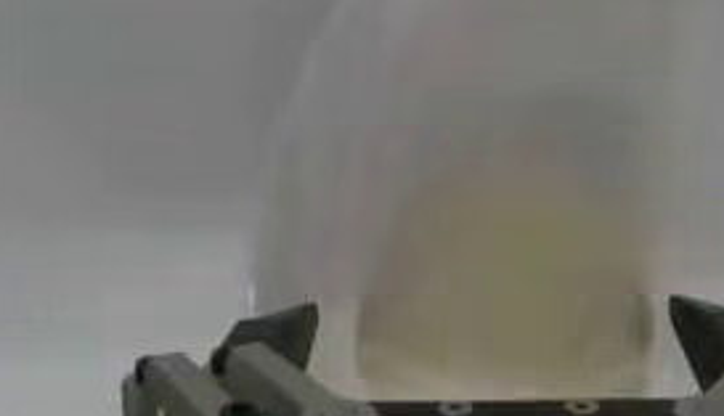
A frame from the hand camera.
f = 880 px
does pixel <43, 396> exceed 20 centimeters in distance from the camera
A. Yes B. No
A. Yes
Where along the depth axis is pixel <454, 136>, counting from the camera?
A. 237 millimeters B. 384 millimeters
A. 237 millimeters
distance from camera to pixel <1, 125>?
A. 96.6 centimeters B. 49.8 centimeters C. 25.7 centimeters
C. 25.7 centimeters
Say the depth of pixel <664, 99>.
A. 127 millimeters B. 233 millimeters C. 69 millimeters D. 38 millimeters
B. 233 millimeters
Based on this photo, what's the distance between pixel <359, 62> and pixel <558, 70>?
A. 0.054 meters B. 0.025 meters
A. 0.054 meters
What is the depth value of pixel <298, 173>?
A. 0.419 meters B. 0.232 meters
B. 0.232 meters
